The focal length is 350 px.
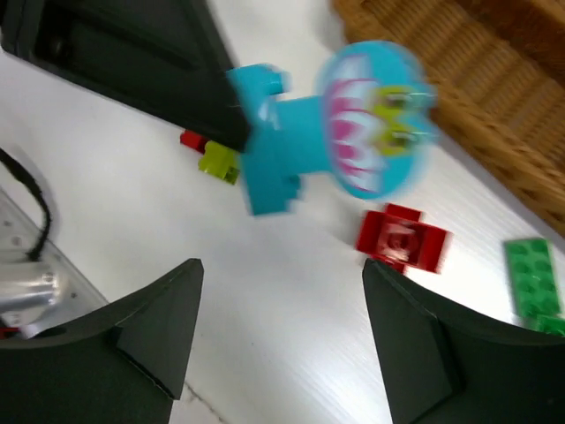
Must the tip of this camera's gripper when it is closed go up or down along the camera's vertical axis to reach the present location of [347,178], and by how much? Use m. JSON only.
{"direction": "up", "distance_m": 0.037}

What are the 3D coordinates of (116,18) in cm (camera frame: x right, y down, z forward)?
(-6.2, -7.2, 12.4)

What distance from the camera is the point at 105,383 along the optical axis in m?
0.07

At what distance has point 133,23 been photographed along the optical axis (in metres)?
0.13

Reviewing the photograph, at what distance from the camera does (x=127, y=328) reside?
80 millimetres

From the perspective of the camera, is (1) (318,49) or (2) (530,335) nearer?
(2) (530,335)

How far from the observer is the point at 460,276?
309 mm

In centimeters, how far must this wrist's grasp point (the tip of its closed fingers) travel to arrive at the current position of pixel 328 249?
19.0

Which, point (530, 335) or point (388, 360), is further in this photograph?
point (388, 360)

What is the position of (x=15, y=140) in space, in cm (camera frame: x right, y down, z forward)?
(-33.5, -9.3, 42.1)

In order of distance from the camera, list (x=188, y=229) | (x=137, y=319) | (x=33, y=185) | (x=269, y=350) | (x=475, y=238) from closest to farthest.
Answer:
(x=137, y=319) → (x=475, y=238) → (x=269, y=350) → (x=188, y=229) → (x=33, y=185)

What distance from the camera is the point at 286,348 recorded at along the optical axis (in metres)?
0.33

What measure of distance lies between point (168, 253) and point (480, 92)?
34.3 cm

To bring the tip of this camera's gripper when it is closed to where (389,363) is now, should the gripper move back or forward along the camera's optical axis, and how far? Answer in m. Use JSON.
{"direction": "back", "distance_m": 0.034}

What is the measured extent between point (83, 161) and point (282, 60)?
0.25 meters

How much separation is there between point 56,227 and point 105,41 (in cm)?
34.3

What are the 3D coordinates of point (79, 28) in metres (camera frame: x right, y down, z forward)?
(-0.076, -0.068, 0.125)

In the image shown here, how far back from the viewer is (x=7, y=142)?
423 mm

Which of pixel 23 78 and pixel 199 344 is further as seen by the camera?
pixel 23 78

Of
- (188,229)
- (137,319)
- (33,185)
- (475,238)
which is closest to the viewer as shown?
(137,319)

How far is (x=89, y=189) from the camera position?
1.289ft

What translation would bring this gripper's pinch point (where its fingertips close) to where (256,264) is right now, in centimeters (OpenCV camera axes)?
(-3.0, 2.6, 19.8)

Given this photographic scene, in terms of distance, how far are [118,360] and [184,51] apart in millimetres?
111

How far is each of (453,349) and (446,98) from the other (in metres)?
0.24

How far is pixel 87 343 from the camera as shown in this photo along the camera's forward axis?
65 millimetres

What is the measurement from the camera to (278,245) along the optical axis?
344mm

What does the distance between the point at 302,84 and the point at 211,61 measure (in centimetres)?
23.6
